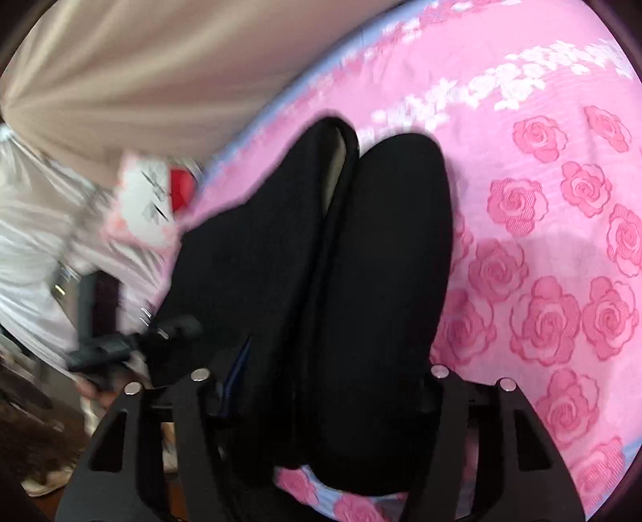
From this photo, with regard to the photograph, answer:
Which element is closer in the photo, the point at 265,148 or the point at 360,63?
the point at 360,63

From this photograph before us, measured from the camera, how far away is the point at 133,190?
0.647 meters

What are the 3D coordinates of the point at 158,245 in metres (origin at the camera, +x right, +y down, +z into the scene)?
(-0.588, -0.053, 0.738)

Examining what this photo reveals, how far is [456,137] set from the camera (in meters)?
0.122

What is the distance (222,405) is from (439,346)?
85mm

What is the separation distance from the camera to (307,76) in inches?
17.61

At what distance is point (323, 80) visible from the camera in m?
0.362

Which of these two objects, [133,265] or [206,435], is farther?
[133,265]

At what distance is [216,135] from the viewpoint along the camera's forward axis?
0.621 meters

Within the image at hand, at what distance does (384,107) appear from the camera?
0.187 m

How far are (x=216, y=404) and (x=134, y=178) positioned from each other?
0.926 metres

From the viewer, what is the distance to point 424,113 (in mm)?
150

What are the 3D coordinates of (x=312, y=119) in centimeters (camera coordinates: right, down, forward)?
(-1.3, -19.6, 30.0)

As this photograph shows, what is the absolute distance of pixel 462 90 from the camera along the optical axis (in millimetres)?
129

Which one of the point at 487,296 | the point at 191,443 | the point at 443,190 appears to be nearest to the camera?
the point at 191,443

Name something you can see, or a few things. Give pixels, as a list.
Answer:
- pants (321, 257)

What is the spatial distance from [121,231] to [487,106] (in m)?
1.006

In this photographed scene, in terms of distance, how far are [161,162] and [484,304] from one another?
0.957 metres
